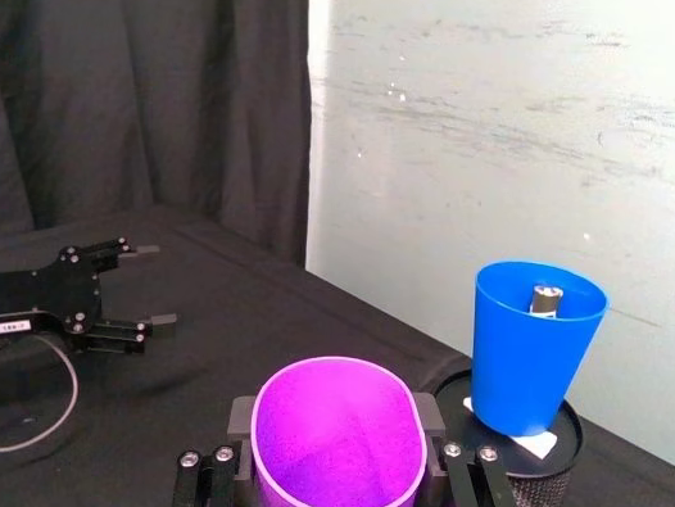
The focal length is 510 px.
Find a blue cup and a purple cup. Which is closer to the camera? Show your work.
Blue cup: pixel (529, 356), depth ≈ 24.3 cm
Purple cup: pixel (338, 435), depth ≈ 16.8 cm
Comparison: 16.8 < 24.3
Answer: purple cup
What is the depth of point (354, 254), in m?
1.003
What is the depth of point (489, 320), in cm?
25.2
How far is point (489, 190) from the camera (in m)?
0.748
